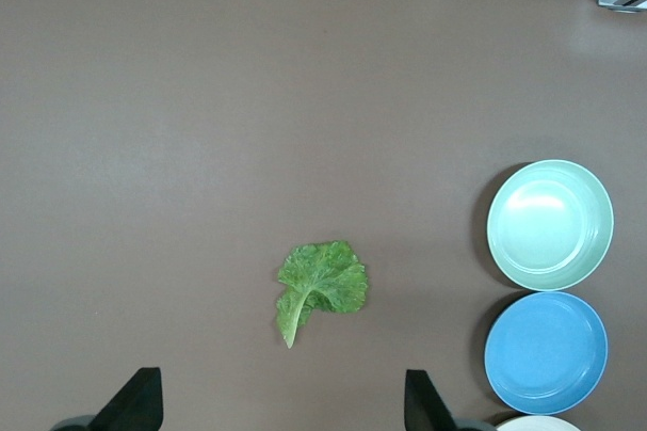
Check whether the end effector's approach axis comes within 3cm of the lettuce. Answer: no
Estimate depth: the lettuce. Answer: 60.9cm
